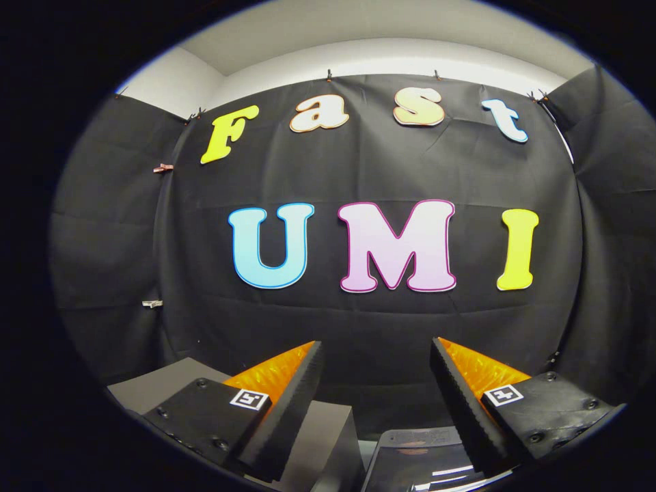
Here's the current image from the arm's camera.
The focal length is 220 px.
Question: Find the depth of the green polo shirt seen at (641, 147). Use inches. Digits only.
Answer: not found

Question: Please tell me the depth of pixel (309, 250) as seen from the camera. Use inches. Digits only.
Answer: 29.3

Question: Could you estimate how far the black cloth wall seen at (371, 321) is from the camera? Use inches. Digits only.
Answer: 26.6

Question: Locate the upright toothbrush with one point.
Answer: upright toothbrush not visible

